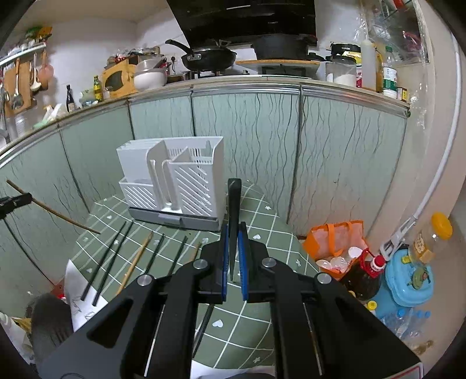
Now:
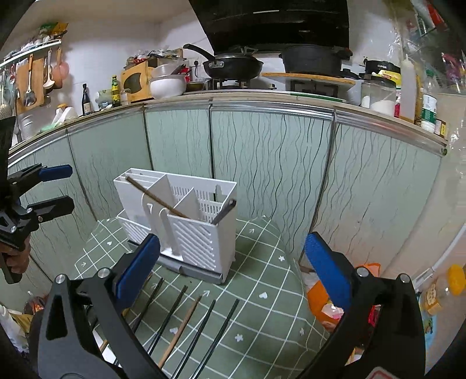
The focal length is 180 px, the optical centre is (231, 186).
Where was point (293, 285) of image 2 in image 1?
[282, 227]
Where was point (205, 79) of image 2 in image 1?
[183, 72]
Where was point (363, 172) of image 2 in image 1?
[332, 136]
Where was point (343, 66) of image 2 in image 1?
[309, 51]
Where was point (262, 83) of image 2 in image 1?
[236, 72]
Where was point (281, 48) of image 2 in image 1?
[252, 39]
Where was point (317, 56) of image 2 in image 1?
[284, 43]
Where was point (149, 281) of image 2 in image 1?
[151, 239]
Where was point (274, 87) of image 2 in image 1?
[247, 73]
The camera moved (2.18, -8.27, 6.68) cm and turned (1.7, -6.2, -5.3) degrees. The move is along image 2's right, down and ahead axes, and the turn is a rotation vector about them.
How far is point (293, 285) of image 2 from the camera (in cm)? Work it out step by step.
In image 1: (282, 227)
Lens distortion: too large to triangulate
Depth ≈ 30.3 cm
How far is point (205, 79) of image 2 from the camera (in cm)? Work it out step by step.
In image 1: (183, 72)
Lens distortion: too large to triangulate
Depth ≈ 98.0 cm
